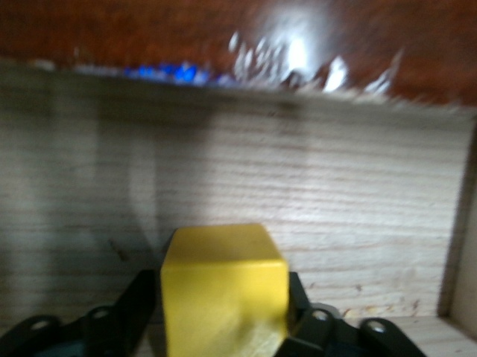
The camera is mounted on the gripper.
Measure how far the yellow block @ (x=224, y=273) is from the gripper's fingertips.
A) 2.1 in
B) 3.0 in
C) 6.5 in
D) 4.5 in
A
